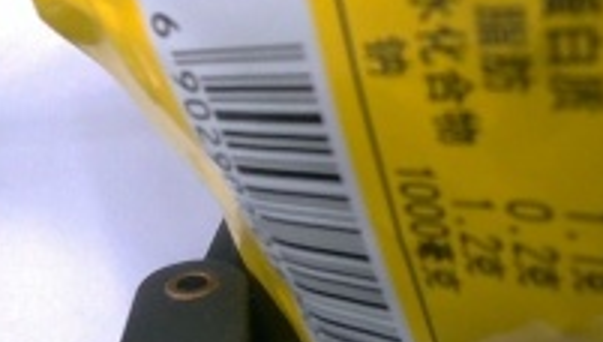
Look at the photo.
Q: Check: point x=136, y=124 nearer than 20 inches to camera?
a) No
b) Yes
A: b
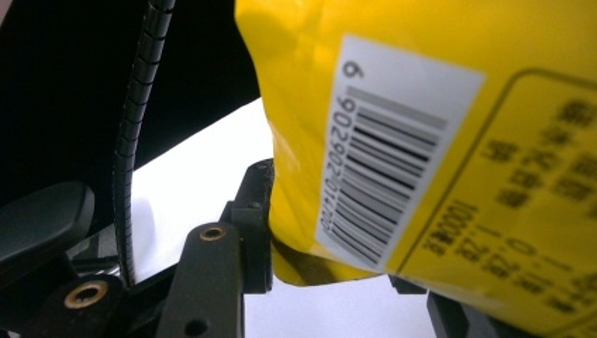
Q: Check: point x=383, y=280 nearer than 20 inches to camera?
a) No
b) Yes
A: b
